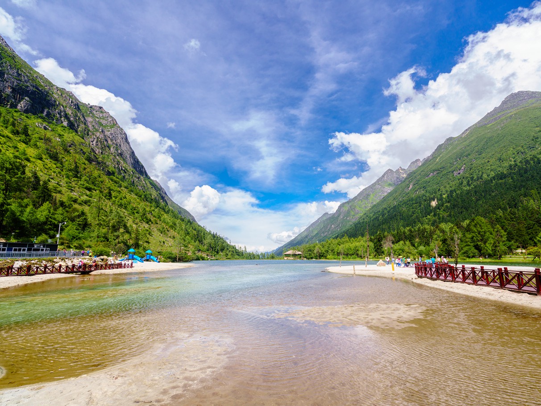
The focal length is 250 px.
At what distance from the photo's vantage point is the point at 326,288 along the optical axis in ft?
114

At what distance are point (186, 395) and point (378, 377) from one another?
605cm

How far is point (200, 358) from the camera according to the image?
1033cm

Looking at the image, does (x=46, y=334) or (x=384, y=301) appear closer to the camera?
(x=46, y=334)

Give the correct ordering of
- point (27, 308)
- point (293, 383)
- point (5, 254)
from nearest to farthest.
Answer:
point (293, 383) < point (27, 308) < point (5, 254)

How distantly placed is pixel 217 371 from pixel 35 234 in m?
97.4

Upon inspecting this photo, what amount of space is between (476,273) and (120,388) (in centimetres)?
3700

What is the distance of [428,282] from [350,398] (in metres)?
37.5

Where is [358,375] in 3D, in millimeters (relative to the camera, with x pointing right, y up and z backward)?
(3058, -5912, -8466)

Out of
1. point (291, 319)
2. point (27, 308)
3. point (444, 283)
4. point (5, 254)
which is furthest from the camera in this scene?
point (5, 254)

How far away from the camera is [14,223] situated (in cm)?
7379

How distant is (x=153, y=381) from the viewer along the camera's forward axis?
826 cm

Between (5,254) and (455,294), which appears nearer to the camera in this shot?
(455,294)

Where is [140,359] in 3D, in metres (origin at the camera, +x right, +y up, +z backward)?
(-5.08, -6.25, -10.29)

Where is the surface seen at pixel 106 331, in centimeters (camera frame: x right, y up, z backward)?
(-925, -736, -1486)

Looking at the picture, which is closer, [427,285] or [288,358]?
[288,358]

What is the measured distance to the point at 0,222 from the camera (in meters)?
70.6

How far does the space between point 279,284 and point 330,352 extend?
1236 inches

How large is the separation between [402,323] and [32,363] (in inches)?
714

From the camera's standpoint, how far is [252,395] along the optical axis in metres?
7.19

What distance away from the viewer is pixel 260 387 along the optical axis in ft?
25.5

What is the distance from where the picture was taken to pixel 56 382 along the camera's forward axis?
8.31 m

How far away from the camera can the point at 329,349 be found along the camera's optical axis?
11168 mm
